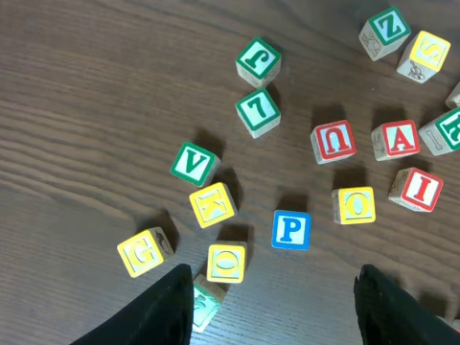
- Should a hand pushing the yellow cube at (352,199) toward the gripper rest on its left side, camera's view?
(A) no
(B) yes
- A
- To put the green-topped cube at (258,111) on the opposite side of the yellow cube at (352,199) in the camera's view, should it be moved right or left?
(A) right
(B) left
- A
